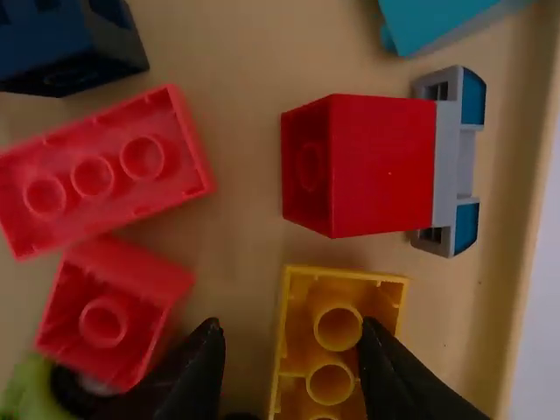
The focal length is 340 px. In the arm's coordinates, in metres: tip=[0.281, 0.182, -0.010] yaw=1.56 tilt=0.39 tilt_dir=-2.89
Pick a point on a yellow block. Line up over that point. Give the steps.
Yellow block: pixel (295, 293)
Where the gripper would land: (290, 331)
Error right in the picture ≈ 0.001 m
Error up in the picture ≈ 0.010 m
Picture right, in the arm's axes = (cos(yaw), sin(yaw)) = (cos(1.56), sin(1.56)) = (0.011, 1.000)
Picture up, in the arm's axes = (-sin(yaw), cos(yaw)) = (-1.000, 0.011)
Move = error right × picture right + error up × picture up = 0.001 × (0.011, 1.000) + 0.010 × (-1.000, 0.011) = (-0.010, 0.001) m
New position = tip + move = (0.281, 0.182) + (-0.010, 0.001) = (0.271, 0.183) m
Length of the move = √((-0.010)² + 0.001²) = 0.010 m
Lined up already (within 0.02 m)? 0.010 < 0.02, so yes
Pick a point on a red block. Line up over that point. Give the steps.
Red block: pixel (385, 165)
Where the gripper would land: (290, 331)
Error right in the picture ≈ 0.024 m
Error up in the picture ≈ 0.046 m
Picture right, in the arm's axes = (cos(yaw), sin(yaw)) = (cos(1.56), sin(1.56)) = (0.011, 1.000)
Picture up, in the arm's axes = (-sin(yaw), cos(yaw)) = (-1.000, 0.011)
Move = error right × picture right + error up × picture up = 0.024 × (0.011, 1.000) + 0.046 × (-1.000, 0.011) = (-0.046, 0.025) m
New position = tip + move = (0.281, 0.182) + (-0.046, 0.025) = (0.235, 0.207) m
Length of the move = √((-0.046)² + 0.025²) = 0.052 m
Lined up already (within 0.02 m)? 0.052 ≥ 0.02, so no
